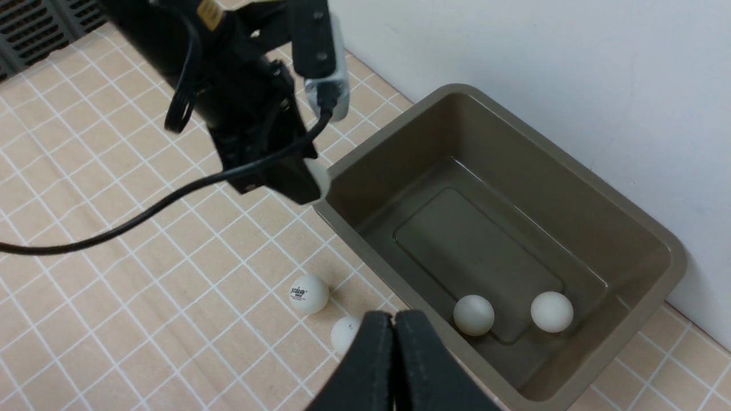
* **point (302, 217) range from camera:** 59.7 centimetres
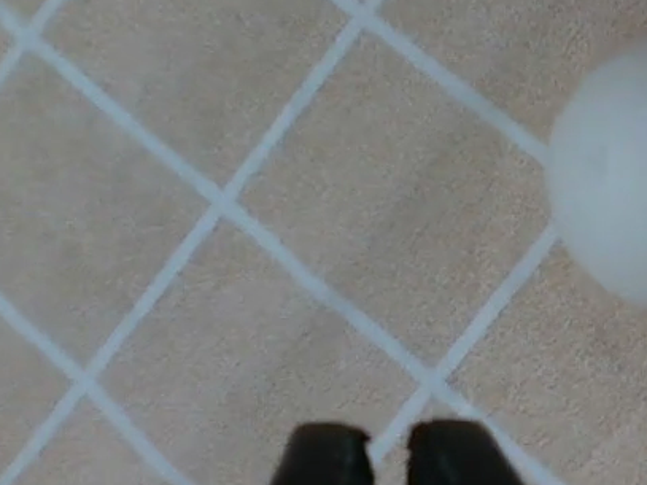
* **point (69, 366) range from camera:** 25.0 centimetres
